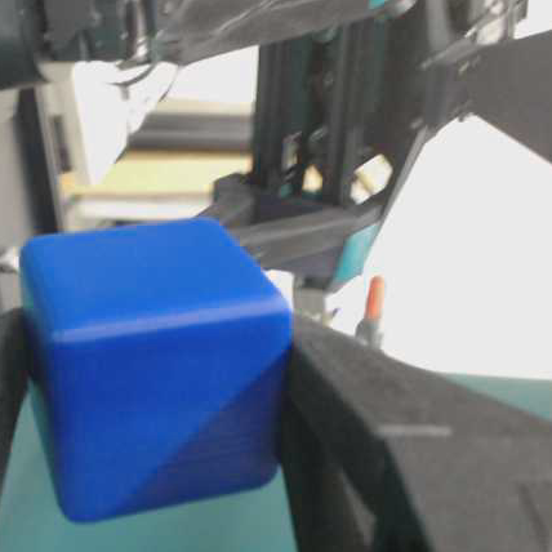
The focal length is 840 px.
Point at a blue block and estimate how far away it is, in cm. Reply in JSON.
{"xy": [161, 332], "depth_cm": 12.2}
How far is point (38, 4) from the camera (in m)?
0.583
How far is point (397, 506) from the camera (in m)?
0.088
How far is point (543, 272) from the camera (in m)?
2.161
